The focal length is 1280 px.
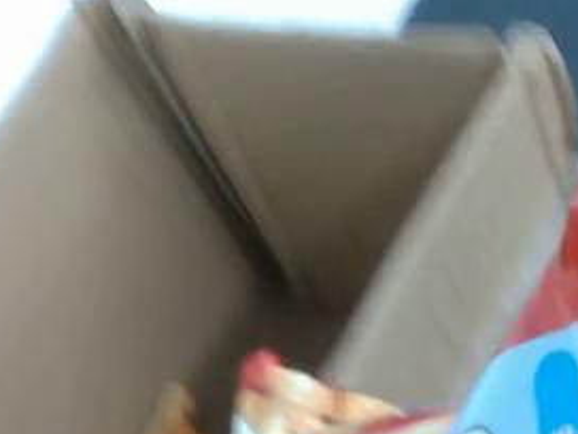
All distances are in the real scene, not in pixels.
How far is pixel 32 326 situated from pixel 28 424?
4.3cm

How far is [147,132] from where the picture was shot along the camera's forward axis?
0.57 metres

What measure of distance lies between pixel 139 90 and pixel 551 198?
0.19 meters

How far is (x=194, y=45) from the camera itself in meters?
0.53

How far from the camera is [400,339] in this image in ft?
1.36

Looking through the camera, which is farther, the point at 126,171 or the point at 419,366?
the point at 126,171

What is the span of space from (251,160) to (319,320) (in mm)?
112

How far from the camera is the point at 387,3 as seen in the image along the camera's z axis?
32.59 inches

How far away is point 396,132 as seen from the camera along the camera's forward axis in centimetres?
50.4

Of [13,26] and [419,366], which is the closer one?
[419,366]

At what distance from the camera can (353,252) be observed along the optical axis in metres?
0.60

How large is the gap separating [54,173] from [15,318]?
62 mm

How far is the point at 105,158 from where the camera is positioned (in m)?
0.56

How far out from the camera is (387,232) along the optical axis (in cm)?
56.8

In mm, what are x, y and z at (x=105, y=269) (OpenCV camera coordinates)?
(-82, 23, 569)

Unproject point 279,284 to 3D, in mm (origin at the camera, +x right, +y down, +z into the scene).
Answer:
(-5, 34, 663)

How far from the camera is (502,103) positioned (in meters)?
0.43

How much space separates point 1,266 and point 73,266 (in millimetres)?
40

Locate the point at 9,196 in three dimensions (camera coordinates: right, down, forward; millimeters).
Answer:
(-113, -8, 515)

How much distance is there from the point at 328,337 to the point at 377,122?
6.74 inches

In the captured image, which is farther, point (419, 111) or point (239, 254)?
point (239, 254)
